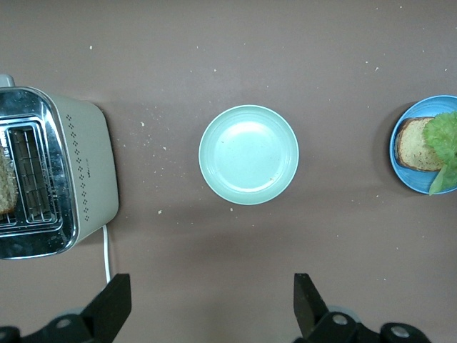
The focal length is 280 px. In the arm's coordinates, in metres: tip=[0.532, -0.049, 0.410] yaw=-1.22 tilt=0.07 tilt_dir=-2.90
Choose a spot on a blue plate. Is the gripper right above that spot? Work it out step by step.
Blue plate: pixel (248, 153)
Going straight down, the gripper lands at: (227, 173)
Gap right in the picture ≈ 0.044 m
Gap up in the picture ≈ 0.040 m
Picture right, in the arm's axes = (cos(yaw), sin(yaw)) = (cos(-1.22), sin(-1.22)) = (0.344, -0.939)
Picture up, in the arm's axes = (-sin(yaw), cos(yaw)) = (0.939, 0.344)
Move = gap right × picture right + gap up × picture up = 0.044 × (0.344, -0.939) + 0.040 × (0.939, 0.344) = (0.053, -0.028) m
Target = tip + move = (0.532, -0.049) + (0.053, -0.028) = (0.585, -0.077) m
Length of the move = √(0.053² + (-0.028)²) = 0.060 m
Lined up (within 0.02 m)? 0.060 ≥ 0.02, so no
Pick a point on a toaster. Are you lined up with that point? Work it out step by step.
Toaster: pixel (54, 137)
Going straight down, the gripper lands at: (227, 173)
Gap right in the picture ≈ -0.236 m
Gap up in the picture ≈ 0.082 m
Picture right, in the arm's axes = (cos(yaw), sin(yaw)) = (cos(-1.22), sin(-1.22)) = (0.344, -0.939)
Picture up, in the arm's axes = (-sin(yaw), cos(yaw)) = (0.939, 0.344)
Move = gap right × picture right + gap up × picture up = -0.236 × (0.344, -0.939) + 0.082 × (0.939, 0.344) = (-0.004, 0.250) m
Target = tip + move = (0.532, -0.049) + (-0.004, 0.250) = (0.528, 0.201) m
Length of the move = √((-0.004)² + 0.250²) = 0.250 m
Lined up (within 0.02 m)? 0.250 ≥ 0.02, so no
